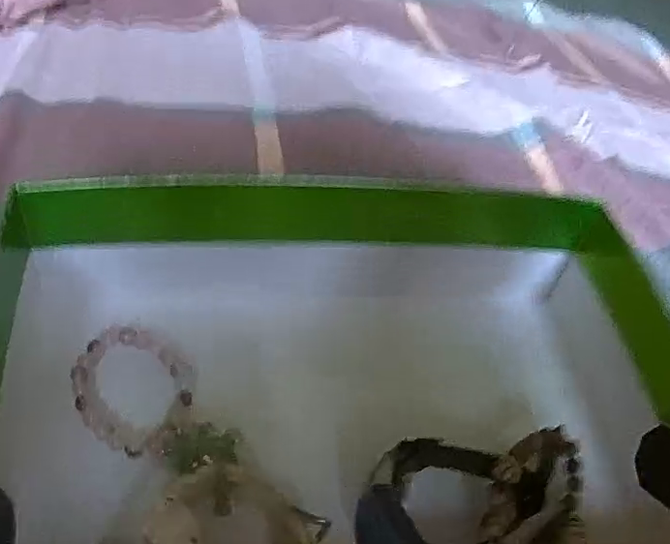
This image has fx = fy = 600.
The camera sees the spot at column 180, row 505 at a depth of 0.174 m.
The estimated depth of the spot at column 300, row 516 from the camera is 0.193 m.
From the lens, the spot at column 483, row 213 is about 0.269 m away.
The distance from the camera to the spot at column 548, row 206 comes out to 0.274 m.
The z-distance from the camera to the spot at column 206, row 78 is 0.432 m.
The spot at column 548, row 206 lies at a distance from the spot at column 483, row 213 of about 0.036 m.
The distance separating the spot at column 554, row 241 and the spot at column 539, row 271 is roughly 0.021 m.
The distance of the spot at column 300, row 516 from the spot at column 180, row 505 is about 0.043 m.
